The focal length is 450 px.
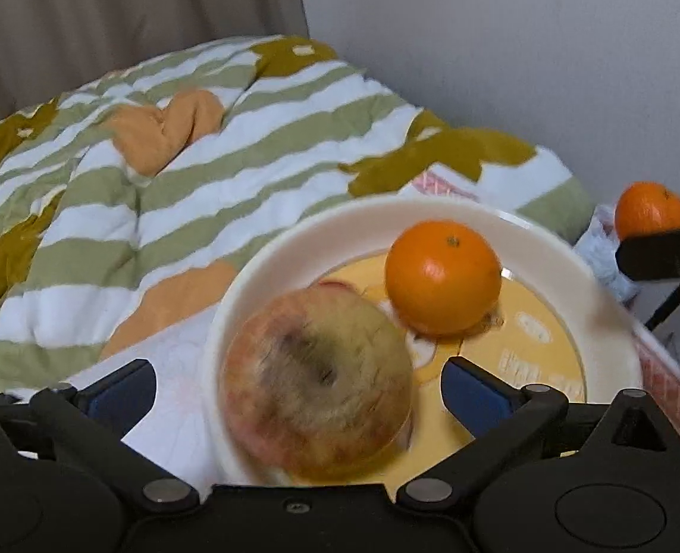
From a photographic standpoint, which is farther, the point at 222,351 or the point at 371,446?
the point at 222,351

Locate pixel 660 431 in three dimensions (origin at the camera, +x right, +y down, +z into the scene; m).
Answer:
(0.072, 0.035, 0.076)

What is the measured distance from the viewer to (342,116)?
26.99 inches

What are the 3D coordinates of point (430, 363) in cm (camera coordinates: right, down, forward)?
(4.4, 4.2, 21.1)

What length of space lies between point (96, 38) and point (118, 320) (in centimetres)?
92.8

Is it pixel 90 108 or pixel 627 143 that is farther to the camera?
pixel 90 108

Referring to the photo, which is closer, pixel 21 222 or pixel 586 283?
pixel 586 283

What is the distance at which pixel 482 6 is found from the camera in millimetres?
642

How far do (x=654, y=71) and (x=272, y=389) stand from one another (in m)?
0.638

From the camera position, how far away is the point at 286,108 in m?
0.715

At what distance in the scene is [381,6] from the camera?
2.766 ft

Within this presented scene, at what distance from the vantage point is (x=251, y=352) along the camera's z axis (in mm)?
148

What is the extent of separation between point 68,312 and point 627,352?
0.499m

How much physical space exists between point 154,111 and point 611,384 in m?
0.790

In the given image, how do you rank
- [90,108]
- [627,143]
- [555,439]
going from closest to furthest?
[555,439] < [627,143] < [90,108]

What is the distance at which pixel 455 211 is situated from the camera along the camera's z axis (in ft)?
0.801

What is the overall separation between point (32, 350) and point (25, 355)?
10 millimetres

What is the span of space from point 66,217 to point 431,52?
0.734m

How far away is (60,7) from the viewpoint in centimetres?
81.8

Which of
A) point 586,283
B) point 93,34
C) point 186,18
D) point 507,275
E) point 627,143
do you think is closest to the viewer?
point 586,283

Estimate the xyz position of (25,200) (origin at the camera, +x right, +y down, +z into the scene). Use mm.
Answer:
(-517, -124, 592)

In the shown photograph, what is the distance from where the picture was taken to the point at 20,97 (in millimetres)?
925

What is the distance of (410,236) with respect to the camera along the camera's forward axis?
0.691 ft
